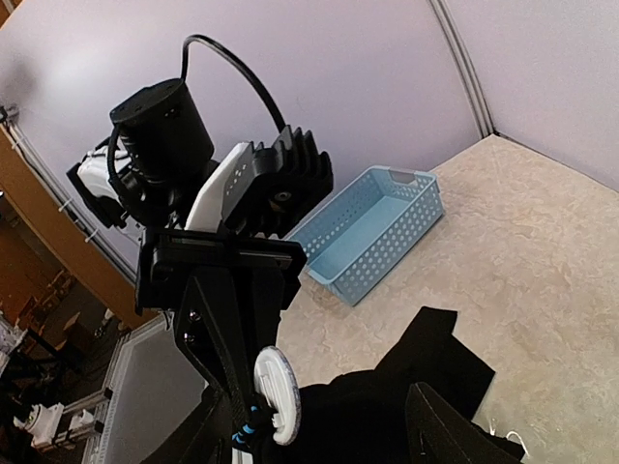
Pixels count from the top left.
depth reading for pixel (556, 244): 42.0 cm
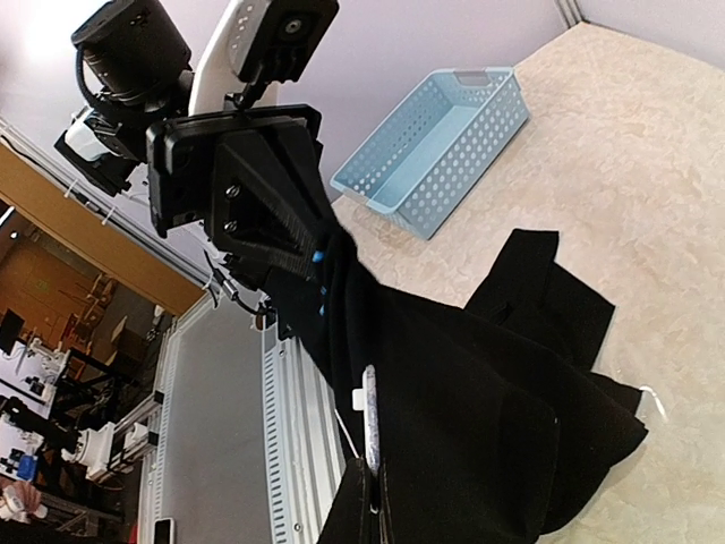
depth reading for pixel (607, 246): 34.9 cm
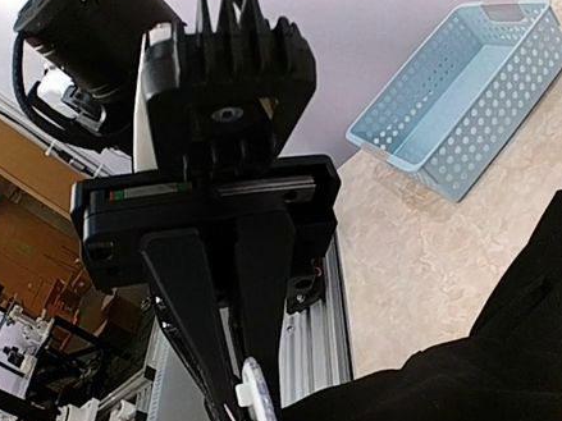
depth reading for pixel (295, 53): 7.9 cm
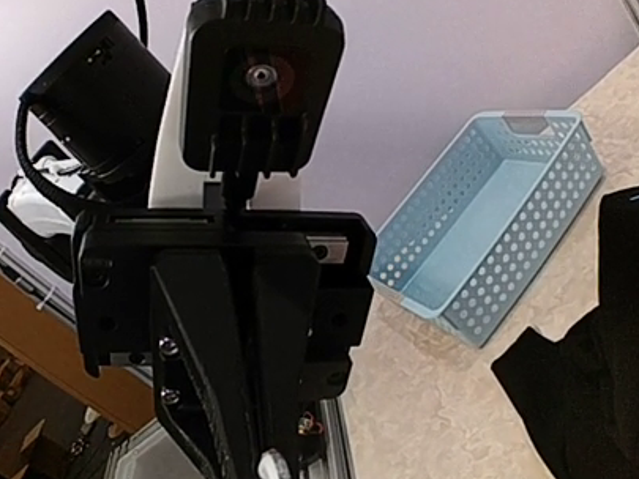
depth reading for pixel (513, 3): 69.7 cm
